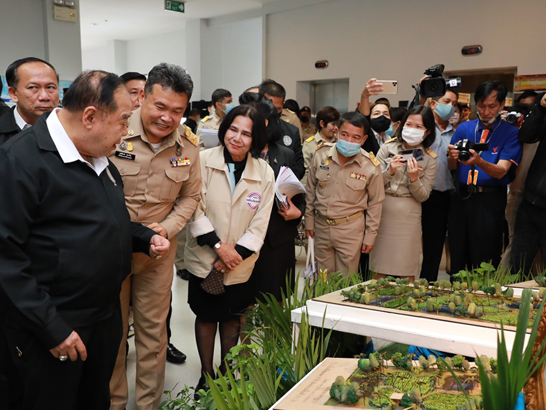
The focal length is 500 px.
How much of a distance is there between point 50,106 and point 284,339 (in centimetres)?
145

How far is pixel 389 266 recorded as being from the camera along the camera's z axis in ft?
11.0

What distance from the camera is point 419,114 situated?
10.6 ft

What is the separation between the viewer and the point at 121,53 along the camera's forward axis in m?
15.1

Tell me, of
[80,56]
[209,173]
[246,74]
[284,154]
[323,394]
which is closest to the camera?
[323,394]

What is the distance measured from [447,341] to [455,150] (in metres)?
1.96

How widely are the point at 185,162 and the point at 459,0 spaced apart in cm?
674

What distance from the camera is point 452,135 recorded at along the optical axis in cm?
366

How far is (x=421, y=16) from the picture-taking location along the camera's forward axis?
7862 millimetres

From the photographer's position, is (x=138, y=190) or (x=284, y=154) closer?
(x=138, y=190)

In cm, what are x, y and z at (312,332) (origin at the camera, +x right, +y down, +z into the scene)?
(13, 42, 166)

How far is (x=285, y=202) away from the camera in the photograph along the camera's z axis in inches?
102

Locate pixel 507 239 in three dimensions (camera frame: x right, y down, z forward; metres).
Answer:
(2.03, 0.30, 4.26)

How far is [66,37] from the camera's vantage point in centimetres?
895

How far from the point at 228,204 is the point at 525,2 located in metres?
6.31

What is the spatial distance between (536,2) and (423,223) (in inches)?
189

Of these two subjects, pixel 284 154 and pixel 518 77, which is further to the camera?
pixel 518 77

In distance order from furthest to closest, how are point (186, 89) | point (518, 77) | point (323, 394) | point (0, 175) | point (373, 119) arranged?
1. point (518, 77)
2. point (373, 119)
3. point (186, 89)
4. point (0, 175)
5. point (323, 394)

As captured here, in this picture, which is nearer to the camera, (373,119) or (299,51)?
(373,119)

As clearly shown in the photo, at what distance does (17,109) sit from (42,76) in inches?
7.0

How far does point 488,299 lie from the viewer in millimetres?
1692

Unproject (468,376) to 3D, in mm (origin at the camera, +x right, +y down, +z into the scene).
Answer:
(476, 417, 1203)

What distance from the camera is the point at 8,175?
1.42 metres
